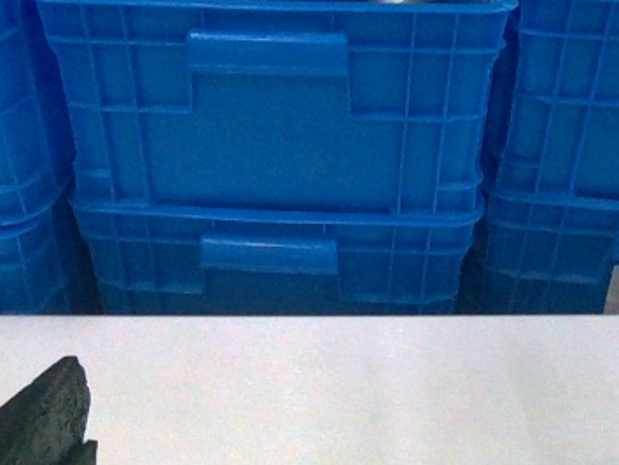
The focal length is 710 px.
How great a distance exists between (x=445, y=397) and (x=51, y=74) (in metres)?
0.347

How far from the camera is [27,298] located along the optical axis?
529 millimetres

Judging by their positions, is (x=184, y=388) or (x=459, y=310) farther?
(x=459, y=310)

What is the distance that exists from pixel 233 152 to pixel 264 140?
0.083 ft

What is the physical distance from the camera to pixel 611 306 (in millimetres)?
601

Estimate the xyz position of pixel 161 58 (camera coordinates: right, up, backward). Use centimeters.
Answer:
(-9.7, 11.5, -46.3)

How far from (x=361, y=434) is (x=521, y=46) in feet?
0.936

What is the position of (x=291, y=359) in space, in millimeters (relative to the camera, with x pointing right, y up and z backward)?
(-12, -83, -469)

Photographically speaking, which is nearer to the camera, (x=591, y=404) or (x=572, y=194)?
(x=591, y=404)

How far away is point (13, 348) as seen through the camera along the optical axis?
47.9 centimetres

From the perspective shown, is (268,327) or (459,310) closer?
(268,327)

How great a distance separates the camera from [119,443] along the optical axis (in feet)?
1.354

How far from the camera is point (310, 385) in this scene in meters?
0.449

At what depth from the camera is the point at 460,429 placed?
1.377ft

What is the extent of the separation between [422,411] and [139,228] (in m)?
0.250

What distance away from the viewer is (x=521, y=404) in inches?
17.14

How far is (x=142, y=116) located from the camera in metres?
0.490

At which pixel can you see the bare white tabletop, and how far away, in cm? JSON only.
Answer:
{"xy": [359, 434], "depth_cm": 41.8}
